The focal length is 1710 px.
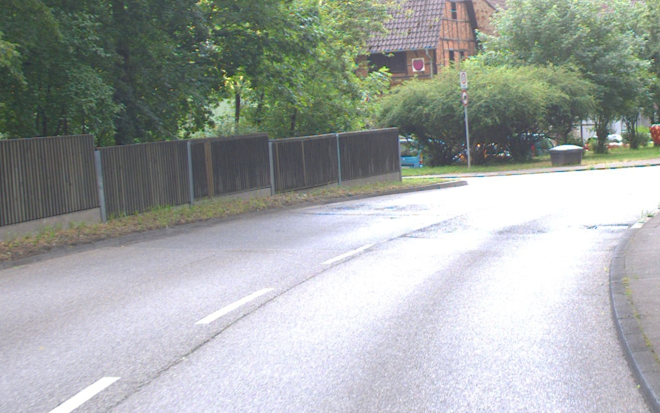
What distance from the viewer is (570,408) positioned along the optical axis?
9845mm

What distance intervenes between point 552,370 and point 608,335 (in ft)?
6.78

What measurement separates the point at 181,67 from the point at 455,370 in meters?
18.6

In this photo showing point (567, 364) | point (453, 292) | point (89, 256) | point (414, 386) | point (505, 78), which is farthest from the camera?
point (505, 78)

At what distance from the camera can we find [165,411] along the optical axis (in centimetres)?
951

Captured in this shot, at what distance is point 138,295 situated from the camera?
16190mm

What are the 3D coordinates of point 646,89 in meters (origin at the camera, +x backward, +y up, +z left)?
(-68.92, 4.70, -12.77)

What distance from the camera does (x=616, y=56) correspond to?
68.8 m

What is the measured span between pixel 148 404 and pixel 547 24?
59941 millimetres

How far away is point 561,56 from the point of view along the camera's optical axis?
68.6m

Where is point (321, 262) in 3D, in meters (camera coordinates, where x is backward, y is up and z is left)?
(-20.17, -0.65, 0.09)

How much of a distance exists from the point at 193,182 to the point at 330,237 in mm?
3887

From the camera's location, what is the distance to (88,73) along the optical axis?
80.4ft

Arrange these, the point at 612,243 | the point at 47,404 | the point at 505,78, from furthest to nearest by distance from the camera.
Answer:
1. the point at 505,78
2. the point at 612,243
3. the point at 47,404

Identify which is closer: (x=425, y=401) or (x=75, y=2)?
(x=425, y=401)

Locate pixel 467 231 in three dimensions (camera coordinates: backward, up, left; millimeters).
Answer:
(-25239, -358, -2029)

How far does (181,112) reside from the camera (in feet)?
98.2

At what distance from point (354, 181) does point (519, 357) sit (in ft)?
76.4

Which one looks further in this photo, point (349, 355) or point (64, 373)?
point (349, 355)

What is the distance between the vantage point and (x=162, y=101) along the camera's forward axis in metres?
31.1

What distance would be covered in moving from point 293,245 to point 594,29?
46.9m

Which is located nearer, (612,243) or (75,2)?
(612,243)

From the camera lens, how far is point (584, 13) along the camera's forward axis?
225 ft
